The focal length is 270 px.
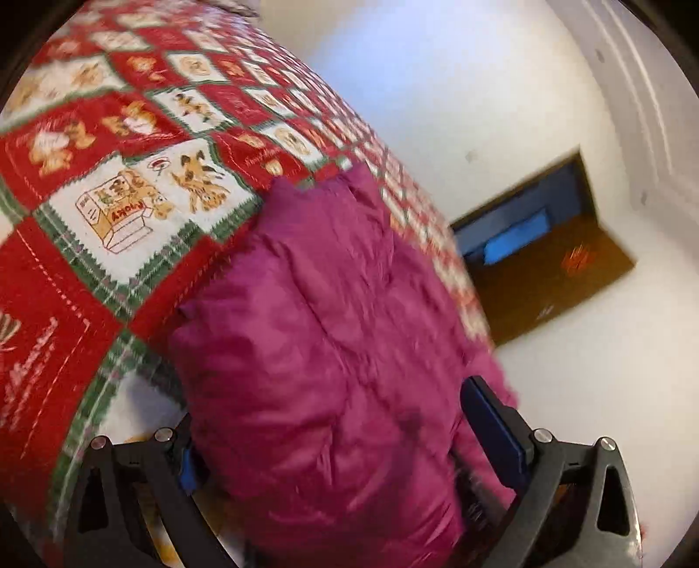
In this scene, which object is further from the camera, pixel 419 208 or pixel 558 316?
pixel 558 316

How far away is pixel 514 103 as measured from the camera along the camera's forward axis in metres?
1.330

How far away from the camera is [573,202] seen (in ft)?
6.262

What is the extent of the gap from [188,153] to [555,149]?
2471 mm

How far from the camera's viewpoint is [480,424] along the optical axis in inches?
3.20

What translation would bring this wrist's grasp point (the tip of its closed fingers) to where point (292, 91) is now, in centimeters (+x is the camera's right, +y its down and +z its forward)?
(-11.1, -42.4, 25.7)

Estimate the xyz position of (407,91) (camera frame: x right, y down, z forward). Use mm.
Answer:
(392, -1452, 1448)

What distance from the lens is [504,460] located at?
0.063 m

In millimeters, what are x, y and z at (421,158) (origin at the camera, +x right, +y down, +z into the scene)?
(521, -1050, 1770)

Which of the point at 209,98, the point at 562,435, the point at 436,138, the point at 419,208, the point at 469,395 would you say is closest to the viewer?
the point at 469,395

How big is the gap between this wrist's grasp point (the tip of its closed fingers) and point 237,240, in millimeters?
95

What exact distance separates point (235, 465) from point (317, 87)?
0.860 metres

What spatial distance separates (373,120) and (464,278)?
1509 mm

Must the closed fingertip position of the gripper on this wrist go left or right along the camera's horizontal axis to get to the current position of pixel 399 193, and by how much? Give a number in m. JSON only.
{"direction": "right", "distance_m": 0.111}

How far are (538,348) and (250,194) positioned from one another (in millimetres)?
2283

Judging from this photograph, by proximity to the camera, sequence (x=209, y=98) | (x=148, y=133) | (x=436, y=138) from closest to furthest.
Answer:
(x=148, y=133) → (x=209, y=98) → (x=436, y=138)

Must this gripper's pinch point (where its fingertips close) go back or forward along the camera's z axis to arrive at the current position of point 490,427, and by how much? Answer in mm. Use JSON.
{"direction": "back", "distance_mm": 56}

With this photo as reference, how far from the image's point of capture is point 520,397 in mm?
1650

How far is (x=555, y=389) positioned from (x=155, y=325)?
216.5cm

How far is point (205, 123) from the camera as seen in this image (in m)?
0.165

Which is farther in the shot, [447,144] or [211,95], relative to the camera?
[447,144]

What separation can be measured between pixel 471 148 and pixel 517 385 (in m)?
1.844

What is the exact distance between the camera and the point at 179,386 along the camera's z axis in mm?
82

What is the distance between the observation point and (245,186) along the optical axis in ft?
0.549

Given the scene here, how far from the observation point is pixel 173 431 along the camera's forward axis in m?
0.061

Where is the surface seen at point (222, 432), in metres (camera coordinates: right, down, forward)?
(-0.036, 0.037, 0.062)

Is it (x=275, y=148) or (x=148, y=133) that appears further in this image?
(x=275, y=148)
